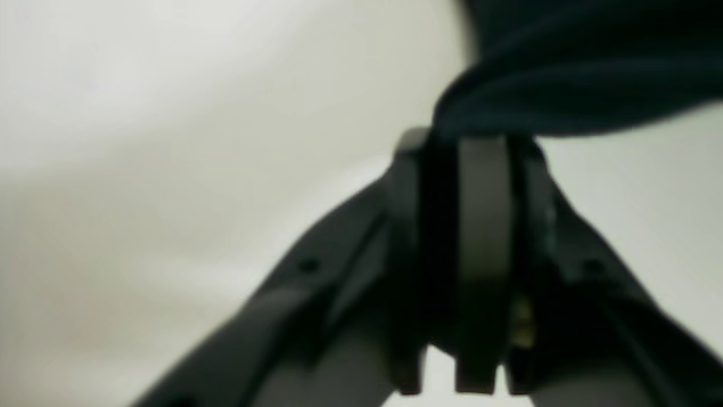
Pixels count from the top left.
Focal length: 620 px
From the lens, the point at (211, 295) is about 10.6 in away.
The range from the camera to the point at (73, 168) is 11.7 in.
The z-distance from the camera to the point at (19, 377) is 12.5 in.
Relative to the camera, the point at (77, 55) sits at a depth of 11.3 in.
